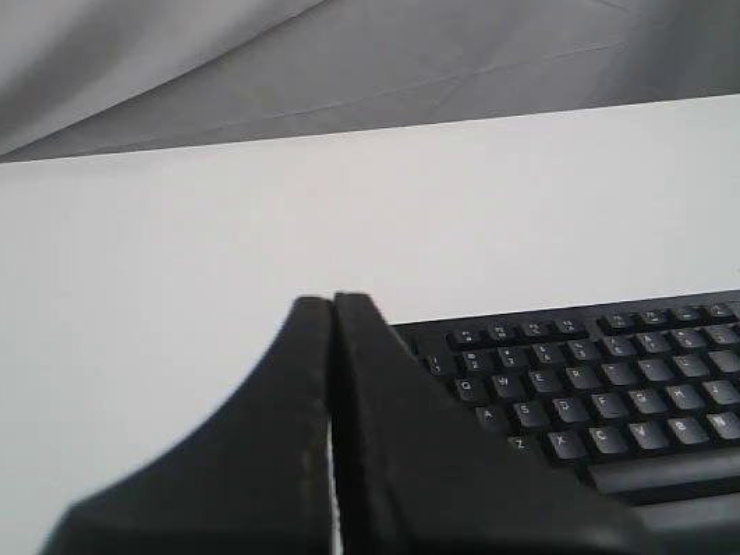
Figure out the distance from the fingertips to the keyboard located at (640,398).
Approx. 27.1cm.
